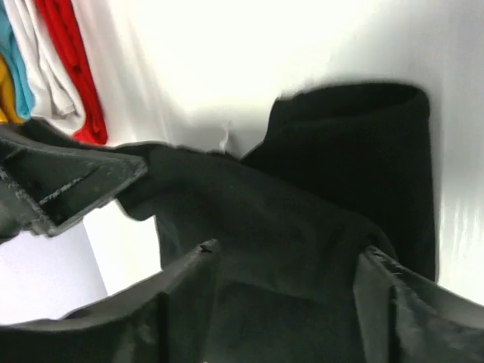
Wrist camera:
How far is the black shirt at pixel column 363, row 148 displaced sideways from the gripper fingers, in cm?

4 centimetres right

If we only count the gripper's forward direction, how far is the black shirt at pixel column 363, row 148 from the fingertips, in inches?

2 inches

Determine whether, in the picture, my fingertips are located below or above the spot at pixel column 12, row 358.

above

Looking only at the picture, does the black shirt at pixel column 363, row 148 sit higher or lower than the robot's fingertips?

higher

